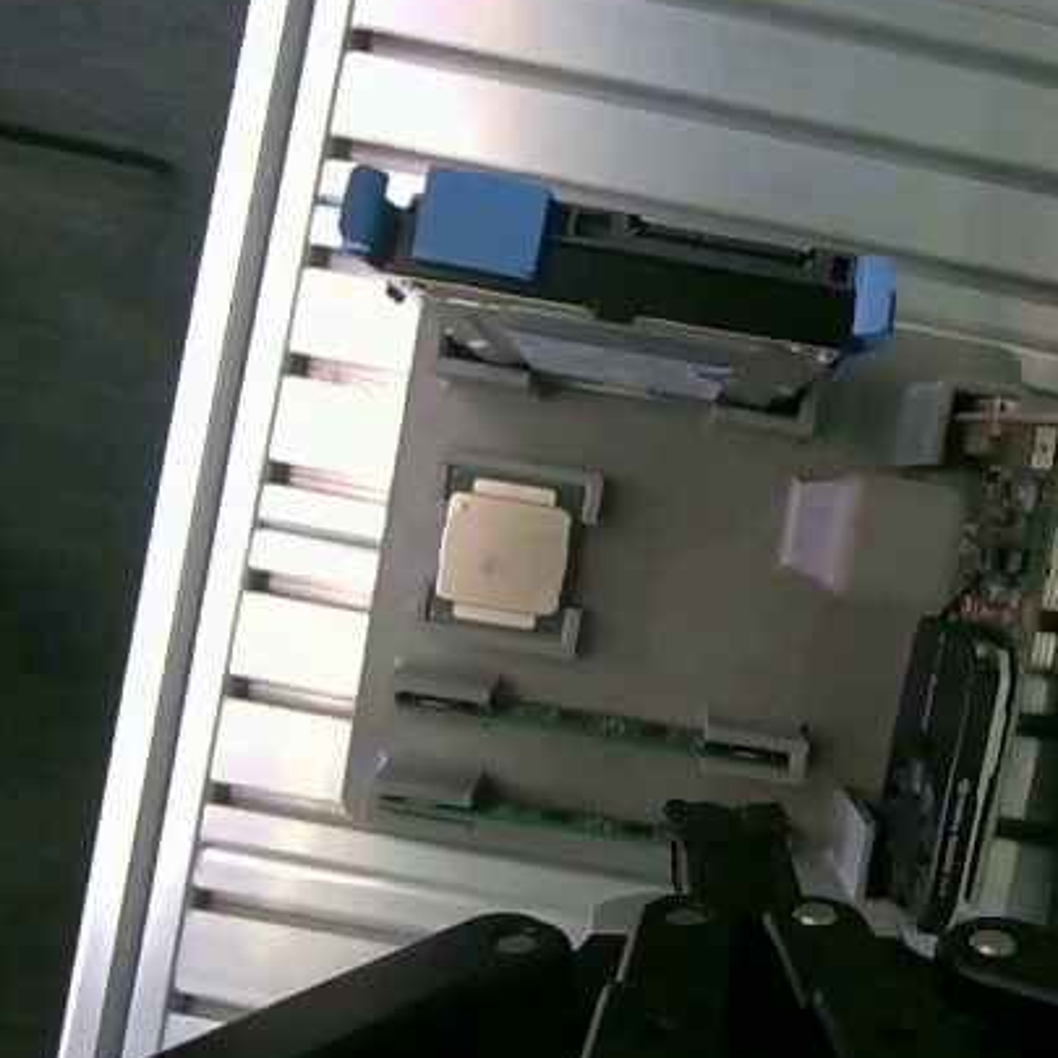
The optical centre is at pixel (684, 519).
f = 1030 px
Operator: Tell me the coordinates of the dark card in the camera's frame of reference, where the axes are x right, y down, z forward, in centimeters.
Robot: 7.9, 6.5, 31.1
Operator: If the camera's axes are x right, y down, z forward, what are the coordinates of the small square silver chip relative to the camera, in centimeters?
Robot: -6.2, 1.2, 35.4
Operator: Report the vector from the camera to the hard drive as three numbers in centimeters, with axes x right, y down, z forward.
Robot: -1.0, -4.9, 22.1
